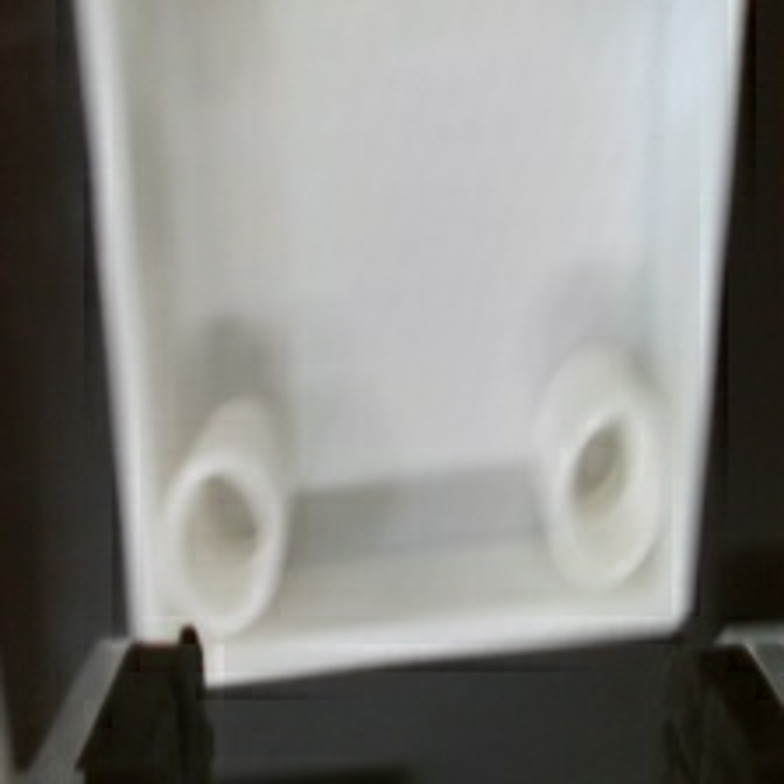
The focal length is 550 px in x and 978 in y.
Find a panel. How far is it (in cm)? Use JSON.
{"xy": [421, 281], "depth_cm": 18.4}
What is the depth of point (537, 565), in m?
0.203
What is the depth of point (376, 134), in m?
0.175
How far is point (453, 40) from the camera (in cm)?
17.2
